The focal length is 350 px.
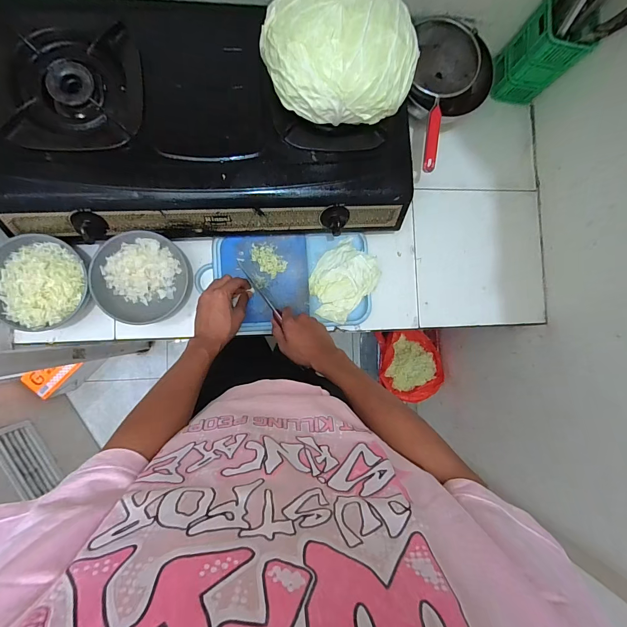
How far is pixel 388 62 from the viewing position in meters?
0.497

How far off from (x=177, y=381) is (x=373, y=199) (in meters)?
0.443

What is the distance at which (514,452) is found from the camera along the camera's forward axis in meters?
0.907

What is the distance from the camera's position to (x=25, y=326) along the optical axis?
0.583m

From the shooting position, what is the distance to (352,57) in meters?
0.479

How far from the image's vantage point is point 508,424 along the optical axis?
3.045 ft

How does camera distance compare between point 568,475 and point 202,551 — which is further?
point 568,475

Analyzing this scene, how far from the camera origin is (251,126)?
1.954ft

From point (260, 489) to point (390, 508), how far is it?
4.41 inches

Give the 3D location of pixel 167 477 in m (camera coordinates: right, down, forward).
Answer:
(-0.132, 0.148, 0.316)

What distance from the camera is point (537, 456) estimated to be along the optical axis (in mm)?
840

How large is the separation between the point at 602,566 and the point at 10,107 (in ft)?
4.279

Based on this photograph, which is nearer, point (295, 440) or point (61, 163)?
point (295, 440)

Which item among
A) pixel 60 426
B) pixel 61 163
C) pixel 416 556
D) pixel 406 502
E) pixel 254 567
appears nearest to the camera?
pixel 254 567

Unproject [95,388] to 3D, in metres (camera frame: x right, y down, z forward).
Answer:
(-0.885, 0.307, 1.417)

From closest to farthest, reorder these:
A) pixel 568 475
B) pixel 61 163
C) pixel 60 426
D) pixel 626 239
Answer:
pixel 61 163 < pixel 626 239 < pixel 568 475 < pixel 60 426

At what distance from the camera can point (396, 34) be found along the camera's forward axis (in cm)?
49.1

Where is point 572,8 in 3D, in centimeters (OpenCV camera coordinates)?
(44.8, -52.6, 60.2)

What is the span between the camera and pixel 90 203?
572mm

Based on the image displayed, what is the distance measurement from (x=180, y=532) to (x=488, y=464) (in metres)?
1.003

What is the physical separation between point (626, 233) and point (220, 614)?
82.4 centimetres

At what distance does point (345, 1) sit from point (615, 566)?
104.1 centimetres
